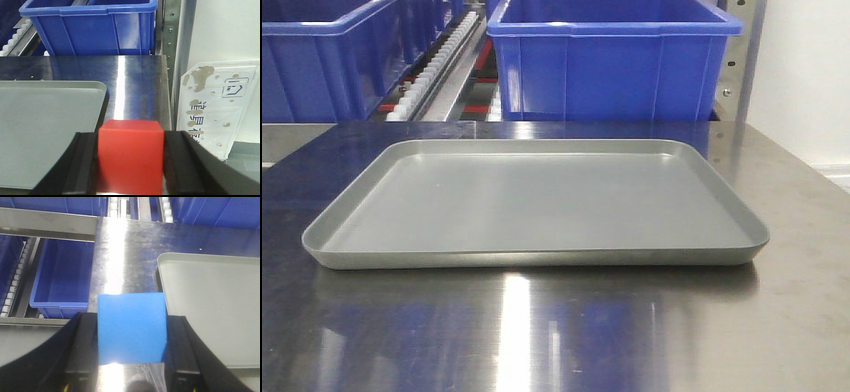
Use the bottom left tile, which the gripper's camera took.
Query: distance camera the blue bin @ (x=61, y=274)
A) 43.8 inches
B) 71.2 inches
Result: A
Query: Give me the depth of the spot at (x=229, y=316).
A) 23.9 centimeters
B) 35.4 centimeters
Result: B
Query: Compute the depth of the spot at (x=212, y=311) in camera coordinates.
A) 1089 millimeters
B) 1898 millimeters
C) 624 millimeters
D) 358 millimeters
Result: D
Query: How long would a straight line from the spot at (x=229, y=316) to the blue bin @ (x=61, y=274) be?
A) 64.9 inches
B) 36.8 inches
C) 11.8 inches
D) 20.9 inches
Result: B
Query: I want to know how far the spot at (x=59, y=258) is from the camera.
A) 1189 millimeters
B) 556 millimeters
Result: A
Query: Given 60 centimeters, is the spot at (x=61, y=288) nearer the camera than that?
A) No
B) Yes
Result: A
